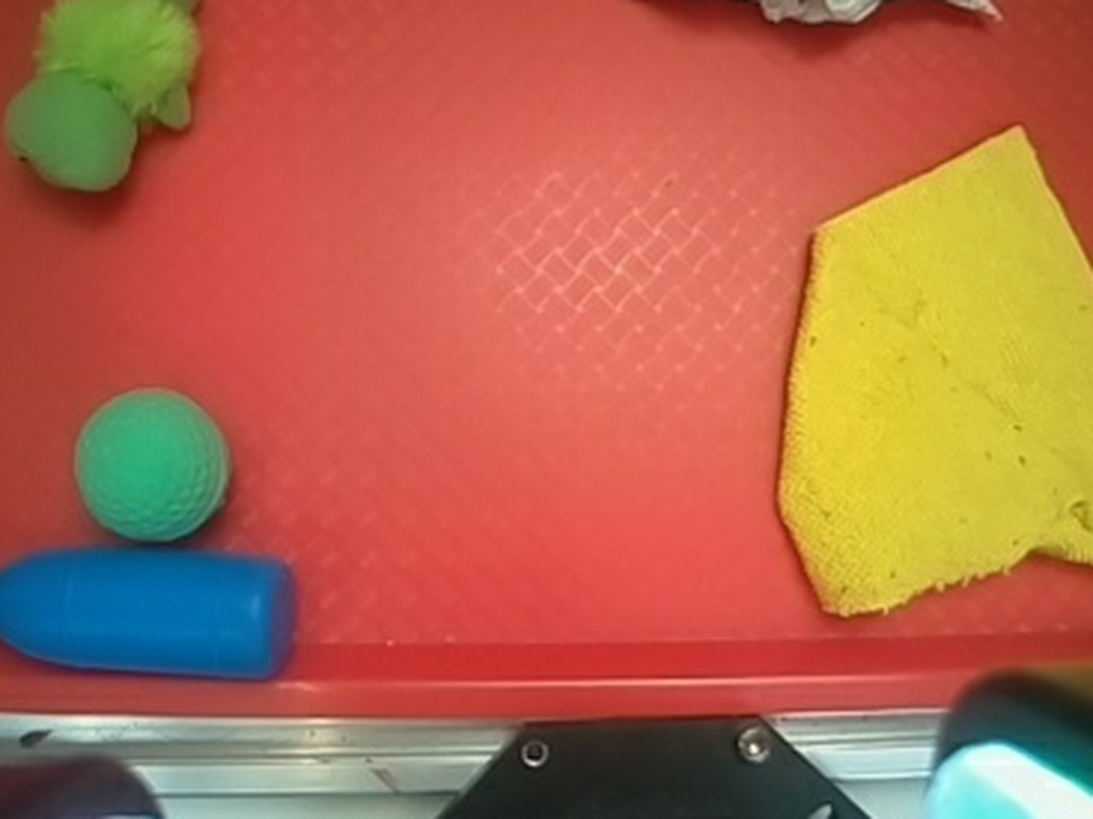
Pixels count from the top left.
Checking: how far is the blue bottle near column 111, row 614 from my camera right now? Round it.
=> 25 cm
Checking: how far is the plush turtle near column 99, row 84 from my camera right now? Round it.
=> 27 cm
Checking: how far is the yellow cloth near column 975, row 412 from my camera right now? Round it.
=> 28 cm
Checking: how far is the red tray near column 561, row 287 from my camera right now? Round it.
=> 29 cm
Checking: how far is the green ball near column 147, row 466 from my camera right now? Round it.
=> 25 cm
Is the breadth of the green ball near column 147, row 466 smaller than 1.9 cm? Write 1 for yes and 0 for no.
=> 0
